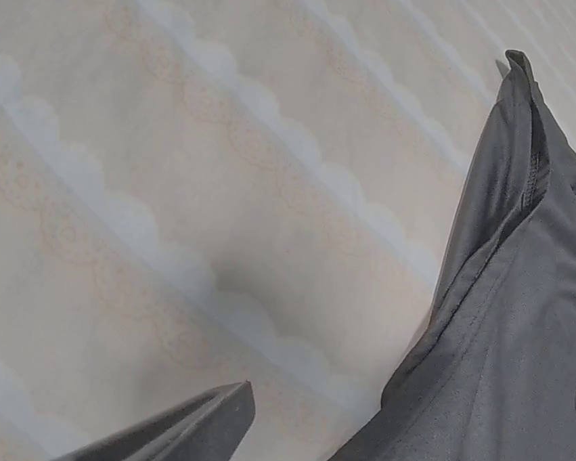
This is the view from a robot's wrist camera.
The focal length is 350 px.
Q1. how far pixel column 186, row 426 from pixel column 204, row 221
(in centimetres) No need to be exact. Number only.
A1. 8

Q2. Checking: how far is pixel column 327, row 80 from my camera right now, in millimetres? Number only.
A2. 176

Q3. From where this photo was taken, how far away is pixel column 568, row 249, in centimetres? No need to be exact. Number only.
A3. 20

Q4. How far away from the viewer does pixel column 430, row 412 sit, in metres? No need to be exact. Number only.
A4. 0.14

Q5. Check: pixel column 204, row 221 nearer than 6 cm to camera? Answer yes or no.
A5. No.

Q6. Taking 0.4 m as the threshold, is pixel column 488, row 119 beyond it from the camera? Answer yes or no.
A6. No.

